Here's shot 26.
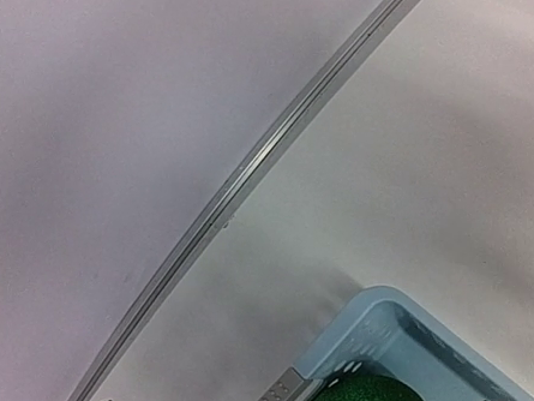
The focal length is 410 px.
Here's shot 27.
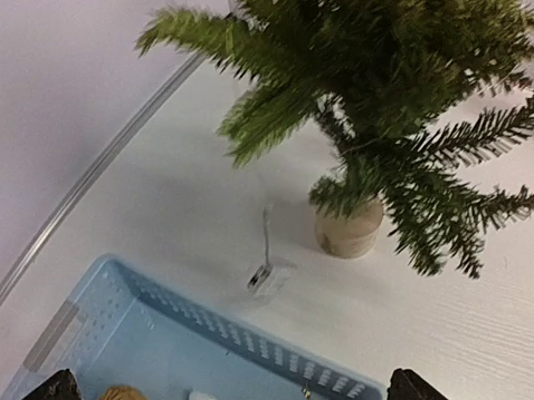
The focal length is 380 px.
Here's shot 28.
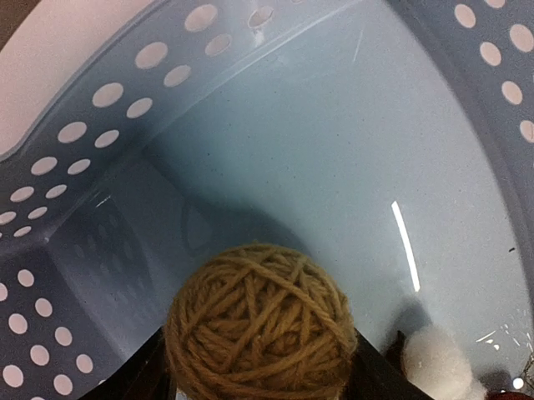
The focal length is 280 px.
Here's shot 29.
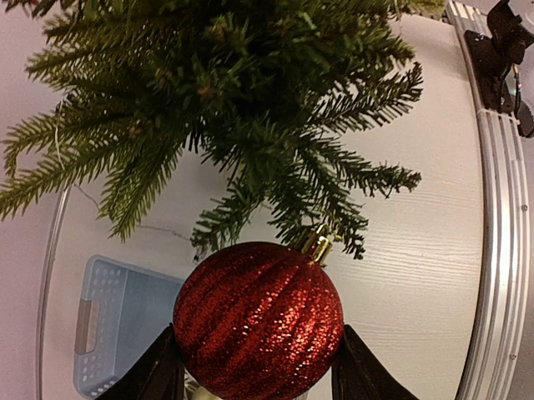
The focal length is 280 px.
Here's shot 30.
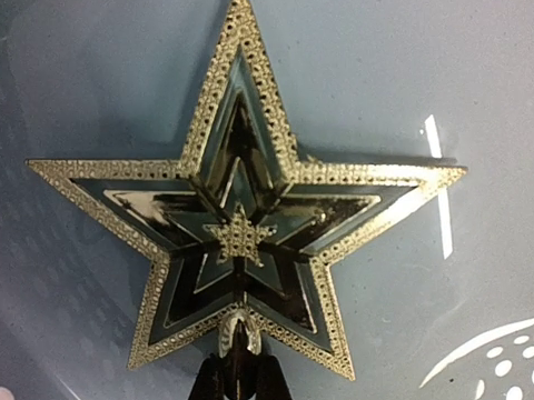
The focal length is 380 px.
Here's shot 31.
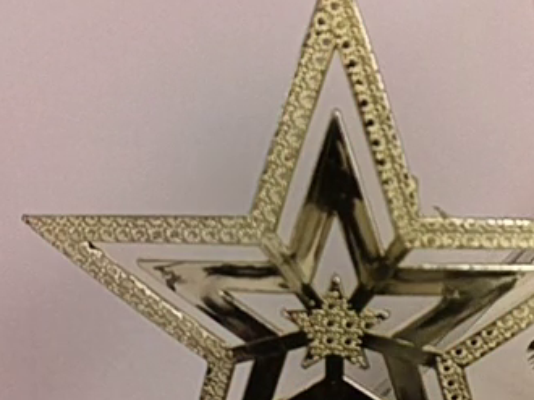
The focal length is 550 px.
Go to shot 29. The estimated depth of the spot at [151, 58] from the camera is 0.09 metres.
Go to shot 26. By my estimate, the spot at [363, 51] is 0.36 metres from the camera.
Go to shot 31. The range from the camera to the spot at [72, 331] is 0.46 metres.
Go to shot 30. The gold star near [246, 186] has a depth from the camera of 0.08 metres.
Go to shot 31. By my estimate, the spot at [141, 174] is 0.47 metres from the camera.
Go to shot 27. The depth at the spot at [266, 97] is 0.19 metres.
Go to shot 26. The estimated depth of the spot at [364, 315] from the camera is 0.19 metres.
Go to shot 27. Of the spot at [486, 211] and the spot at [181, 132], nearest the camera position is the spot at [486, 211].
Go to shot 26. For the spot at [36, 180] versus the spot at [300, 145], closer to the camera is the spot at [36, 180].
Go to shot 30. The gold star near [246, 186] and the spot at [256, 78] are 0.02 metres apart.
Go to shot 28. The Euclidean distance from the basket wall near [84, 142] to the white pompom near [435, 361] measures 0.14 metres.
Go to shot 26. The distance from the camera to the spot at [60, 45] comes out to 0.23 metres.
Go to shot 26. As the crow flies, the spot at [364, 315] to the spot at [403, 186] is 0.14 metres.
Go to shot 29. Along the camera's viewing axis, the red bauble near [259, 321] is 0.07 metres out.
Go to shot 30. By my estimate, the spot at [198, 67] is 0.07 metres from the camera.
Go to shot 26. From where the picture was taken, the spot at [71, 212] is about 0.30 metres away.
